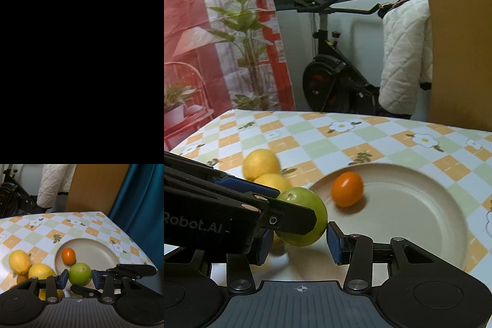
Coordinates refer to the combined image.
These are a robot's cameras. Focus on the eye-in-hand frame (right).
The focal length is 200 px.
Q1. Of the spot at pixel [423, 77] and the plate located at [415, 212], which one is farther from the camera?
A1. the spot at pixel [423, 77]

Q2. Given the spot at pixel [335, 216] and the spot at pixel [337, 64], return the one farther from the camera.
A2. the spot at pixel [337, 64]

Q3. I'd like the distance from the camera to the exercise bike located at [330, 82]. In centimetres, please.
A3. 120 centimetres

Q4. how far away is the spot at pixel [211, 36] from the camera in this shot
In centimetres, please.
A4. 71 centimetres

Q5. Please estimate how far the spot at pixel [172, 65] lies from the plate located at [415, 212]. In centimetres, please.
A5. 106 centimetres

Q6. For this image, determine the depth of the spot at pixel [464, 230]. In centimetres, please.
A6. 16 centimetres

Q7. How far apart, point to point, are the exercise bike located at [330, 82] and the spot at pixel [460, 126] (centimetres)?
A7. 90 centimetres

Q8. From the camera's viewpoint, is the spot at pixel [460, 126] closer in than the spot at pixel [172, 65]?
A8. yes

